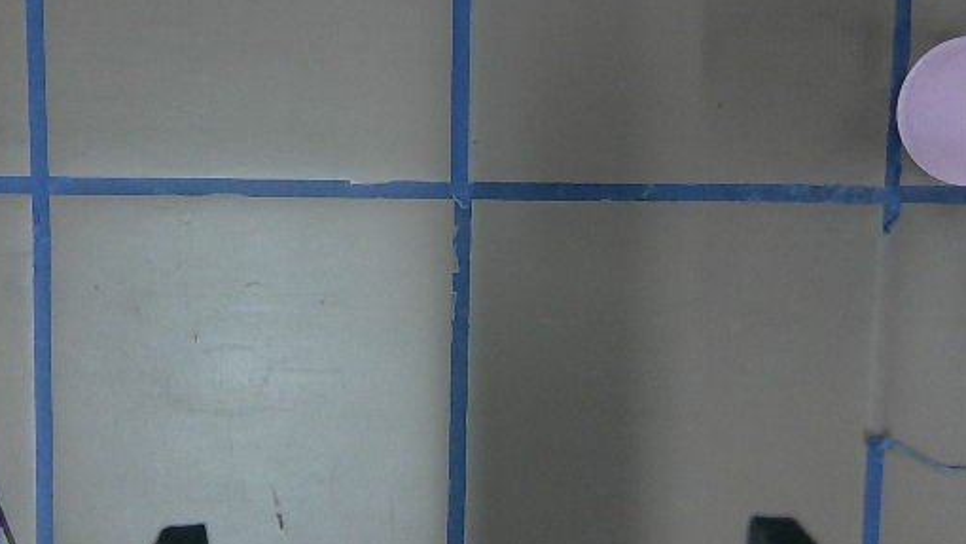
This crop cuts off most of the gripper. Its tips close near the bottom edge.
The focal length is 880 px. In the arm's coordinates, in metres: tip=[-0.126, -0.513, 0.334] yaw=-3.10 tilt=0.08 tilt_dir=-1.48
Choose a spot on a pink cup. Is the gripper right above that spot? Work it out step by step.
Pink cup: pixel (953, 93)
Going straight down, the gripper lands at: (434, 307)
Offset right in the picture ≈ 0.261 m
Offset up in the picture ≈ 0.110 m
Picture right, in the arm's axes = (cos(yaw), sin(yaw)) = (cos(-3.10), sin(-3.10)) = (-0.999, -0.042)
Picture up, in the arm's axes = (-sin(yaw), cos(yaw)) = (0.042, -0.999)
Move = offset right × picture right + offset up × picture up = 0.261 × (-0.999, -0.042) + 0.110 × (0.042, -0.999) = (-0.256, -0.121) m
New position = tip + move = (-0.126, -0.513) + (-0.256, -0.121) = (-0.382, -0.634) m
Distance to move = √((-0.256)² + (-0.121)²) = 0.283 m
Lined up (within 0.02 m)? 0.283 ≥ 0.02, so no
